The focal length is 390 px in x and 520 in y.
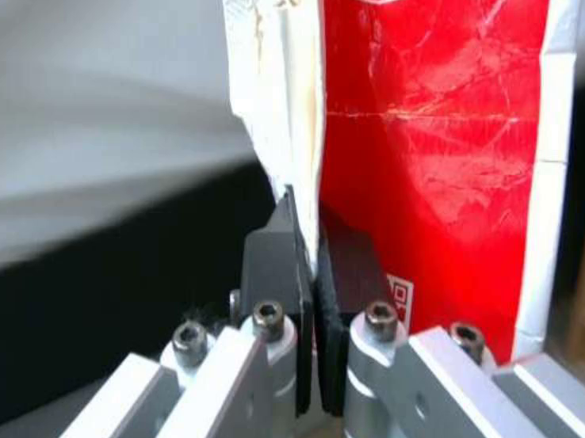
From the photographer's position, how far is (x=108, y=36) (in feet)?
0.765

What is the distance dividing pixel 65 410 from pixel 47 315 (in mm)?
93

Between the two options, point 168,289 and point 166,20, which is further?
point 168,289

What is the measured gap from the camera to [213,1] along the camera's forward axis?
249 millimetres

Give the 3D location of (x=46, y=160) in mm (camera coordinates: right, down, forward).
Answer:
(-165, -29, 249)

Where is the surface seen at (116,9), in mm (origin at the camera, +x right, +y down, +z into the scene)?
(-106, -94, 227)

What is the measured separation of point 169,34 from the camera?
246mm

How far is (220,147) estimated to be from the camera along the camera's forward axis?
279mm

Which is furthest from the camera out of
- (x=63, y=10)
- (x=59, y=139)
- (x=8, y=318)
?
(x=8, y=318)

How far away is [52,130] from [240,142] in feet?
0.409

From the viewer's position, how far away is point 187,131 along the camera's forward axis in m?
0.270

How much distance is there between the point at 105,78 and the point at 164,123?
42 mm

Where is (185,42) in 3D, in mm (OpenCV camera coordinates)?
(-70, -87, 250)

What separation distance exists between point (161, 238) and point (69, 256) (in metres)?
0.071

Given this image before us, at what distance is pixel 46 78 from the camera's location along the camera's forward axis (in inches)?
8.94

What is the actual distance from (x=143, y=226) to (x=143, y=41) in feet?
0.360

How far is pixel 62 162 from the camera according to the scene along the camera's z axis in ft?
0.829

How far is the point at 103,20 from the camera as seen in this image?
0.227m

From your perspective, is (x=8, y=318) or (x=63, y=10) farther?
(x=8, y=318)

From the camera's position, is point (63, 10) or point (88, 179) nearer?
point (63, 10)

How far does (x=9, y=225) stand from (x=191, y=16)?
0.167 metres

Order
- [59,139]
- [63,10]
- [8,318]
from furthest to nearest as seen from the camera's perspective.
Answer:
[8,318], [59,139], [63,10]

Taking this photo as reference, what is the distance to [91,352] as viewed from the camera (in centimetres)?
34.5
